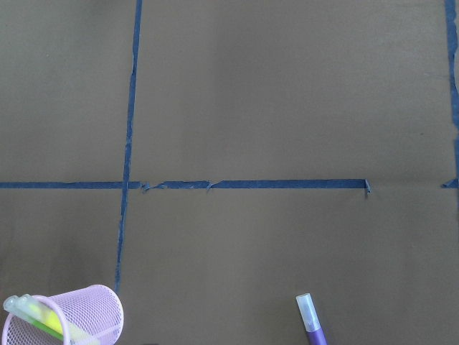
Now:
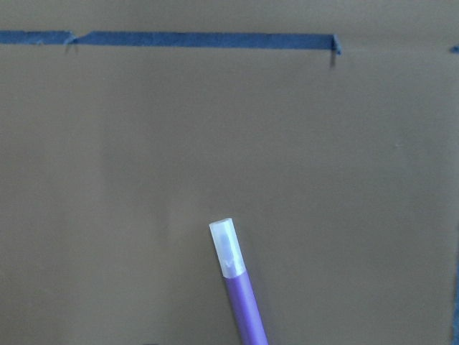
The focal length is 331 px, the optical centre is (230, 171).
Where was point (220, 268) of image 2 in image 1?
[304, 325]
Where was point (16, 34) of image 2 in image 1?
[179, 183]
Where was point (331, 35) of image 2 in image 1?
[364, 179]
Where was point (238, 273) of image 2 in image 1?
[316, 329]
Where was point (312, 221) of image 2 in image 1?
[362, 295]
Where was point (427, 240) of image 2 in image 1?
[441, 309]
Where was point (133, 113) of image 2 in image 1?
[246, 227]
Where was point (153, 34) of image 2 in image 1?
[257, 181]
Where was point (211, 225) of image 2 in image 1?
[297, 297]
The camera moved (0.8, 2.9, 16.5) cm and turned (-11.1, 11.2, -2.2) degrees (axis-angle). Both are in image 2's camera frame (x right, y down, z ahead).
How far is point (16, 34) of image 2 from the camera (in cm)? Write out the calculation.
Match in image 1: (179, 183)
Lens distortion: small
With the camera's turn undone = (179, 183) rotated by (11.1, -11.2, 2.2) degrees = (109, 114)
Disparity in x = 109 - 16 = 93 px
Pixels from centre = 109 - 230 = -121 px
Depth = (focal length * move right - pixels from centre * move ahead) / disparity = (331 * 0.8 - (-121) * 16.5) / 93 = (264.8 - (-1996.5)) / 93 = 2261.3 / 93 = 24.3 cm
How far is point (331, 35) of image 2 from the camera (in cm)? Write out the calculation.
Match in image 1: (364, 179)
Lens distortion: small
With the camera's turn undone = (364, 179) rotated by (11.1, -11.2, 2.2) degrees = (295, 119)
Disparity in y = 119 - 35 = 84 px
Pixels from centre = 119 - 171 = -52 px
Depth = (focal length * move down - pixels from centre * move ahead) / disparity = (331 * 2.9 - (-52) * 16.5) / 84 = (959.9 - (-858)) / 84 = 1817.9 / 84 = 21.6 cm
